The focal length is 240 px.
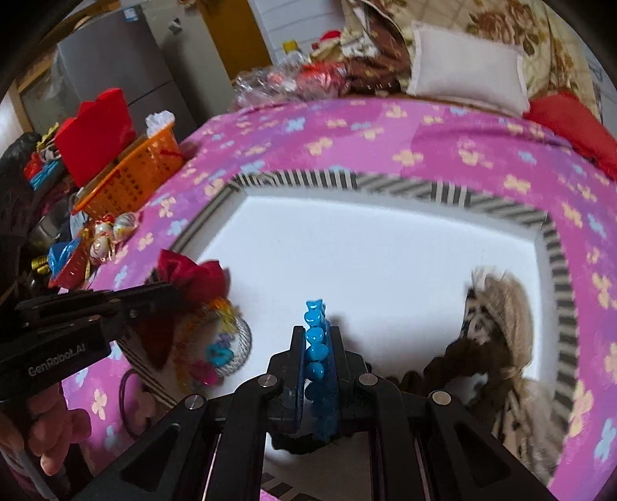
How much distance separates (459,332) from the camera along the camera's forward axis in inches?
5.04

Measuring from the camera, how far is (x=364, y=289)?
0.17 meters

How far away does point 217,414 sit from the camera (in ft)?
0.21

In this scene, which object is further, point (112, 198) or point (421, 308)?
point (112, 198)

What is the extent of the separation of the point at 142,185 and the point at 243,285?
0.45 meters

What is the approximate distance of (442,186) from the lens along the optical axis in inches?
6.27

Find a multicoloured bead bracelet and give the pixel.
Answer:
(216,347)

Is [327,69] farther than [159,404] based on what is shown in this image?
Yes

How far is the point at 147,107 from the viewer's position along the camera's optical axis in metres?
0.78

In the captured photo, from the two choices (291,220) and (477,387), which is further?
(291,220)

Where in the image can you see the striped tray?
(555,270)

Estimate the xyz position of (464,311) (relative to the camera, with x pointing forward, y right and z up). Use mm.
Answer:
(134, 103, -25)

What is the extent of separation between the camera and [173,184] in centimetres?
43.0

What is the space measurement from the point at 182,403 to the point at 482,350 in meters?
0.14

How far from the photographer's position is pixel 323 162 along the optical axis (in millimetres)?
285

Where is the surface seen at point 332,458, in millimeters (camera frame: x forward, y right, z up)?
(105, 13, -105)

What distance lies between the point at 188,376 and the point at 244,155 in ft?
1.25

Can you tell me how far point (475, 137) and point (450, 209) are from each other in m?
0.23

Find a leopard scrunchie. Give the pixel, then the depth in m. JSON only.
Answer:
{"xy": [498, 308], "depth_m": 0.098}

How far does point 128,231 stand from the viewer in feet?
1.10

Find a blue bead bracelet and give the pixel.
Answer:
(315, 339)
